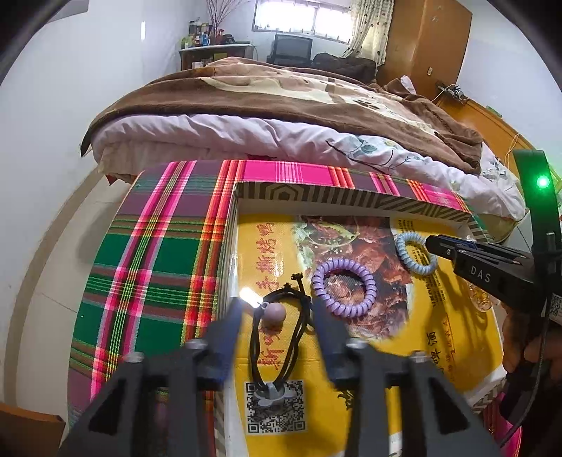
Of the spot at [309, 229] and the spot at [253, 316], the one with the larger depth is the spot at [309, 229].
By my estimate, the spot at [333, 96] is 763 millimeters from the camera.
The spot at [435, 313] and the spot at [334, 285] sit about 109 millimeters from each other.
Measured from the camera, the spot at [334, 285] is 168 millimeters away.
The camera's distance to the spot at [435, 313] comes out to 158 millimeters.
Relative to the camera, the spot at [298, 110] sits at a depth of 540 millimeters.
The z-distance from the camera to the spot at [441, 347] is 137 millimeters.
Between the spot at [441, 347] and the spot at [253, 316], the distance is 170 millimeters.
